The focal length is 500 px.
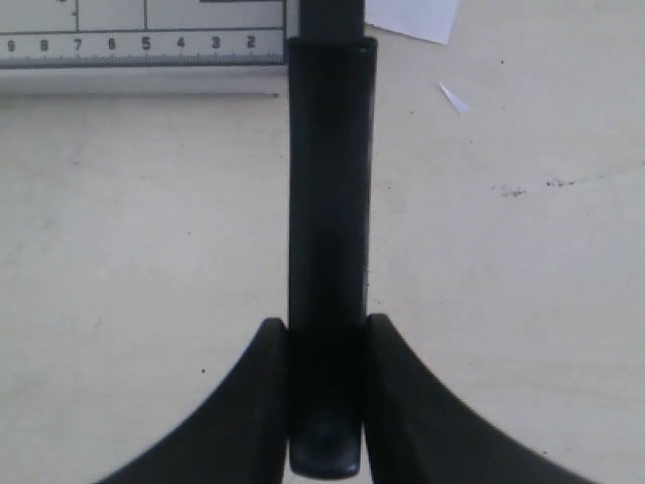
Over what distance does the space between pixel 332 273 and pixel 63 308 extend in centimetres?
13.3

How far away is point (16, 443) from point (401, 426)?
18.6 centimetres

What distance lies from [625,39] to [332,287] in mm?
133

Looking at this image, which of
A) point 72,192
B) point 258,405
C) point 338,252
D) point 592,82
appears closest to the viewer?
point 258,405

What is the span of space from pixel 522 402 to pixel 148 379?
0.135 meters

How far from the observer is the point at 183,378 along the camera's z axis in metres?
0.185

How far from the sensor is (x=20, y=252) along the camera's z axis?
188mm

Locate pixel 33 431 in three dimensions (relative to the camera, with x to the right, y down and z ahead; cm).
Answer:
(-11.1, 8.1, 19.3)

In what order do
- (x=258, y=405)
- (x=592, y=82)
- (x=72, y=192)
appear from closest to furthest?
(x=258, y=405) → (x=592, y=82) → (x=72, y=192)

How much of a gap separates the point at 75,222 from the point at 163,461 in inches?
5.62

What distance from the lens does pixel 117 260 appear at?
0.605 feet

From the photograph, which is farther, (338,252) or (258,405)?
(338,252)

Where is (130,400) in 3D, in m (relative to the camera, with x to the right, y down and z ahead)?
(-0.072, 0.068, 0.188)

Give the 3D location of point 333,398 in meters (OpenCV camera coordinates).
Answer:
(0.002, 0.033, 0.092)

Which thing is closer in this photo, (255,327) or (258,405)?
(258,405)

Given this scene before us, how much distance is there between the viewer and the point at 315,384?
0.292 feet

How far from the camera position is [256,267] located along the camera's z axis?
0.179 meters

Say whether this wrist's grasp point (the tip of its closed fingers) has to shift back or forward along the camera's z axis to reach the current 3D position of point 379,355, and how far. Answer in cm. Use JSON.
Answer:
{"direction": "back", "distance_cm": 2.7}

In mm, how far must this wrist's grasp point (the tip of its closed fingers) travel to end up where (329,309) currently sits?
24

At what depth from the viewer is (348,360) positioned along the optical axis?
0.096 meters

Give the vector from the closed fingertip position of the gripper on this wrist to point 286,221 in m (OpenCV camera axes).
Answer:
(-0.014, -0.033, 0.057)

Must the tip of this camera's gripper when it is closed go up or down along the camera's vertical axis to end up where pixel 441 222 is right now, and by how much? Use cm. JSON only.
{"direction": "up", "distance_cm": 3.3}

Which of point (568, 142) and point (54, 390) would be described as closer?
point (568, 142)

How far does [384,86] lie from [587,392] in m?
0.126

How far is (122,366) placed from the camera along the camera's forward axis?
0.187 metres

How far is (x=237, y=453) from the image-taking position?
67 mm

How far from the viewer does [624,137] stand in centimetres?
16.3
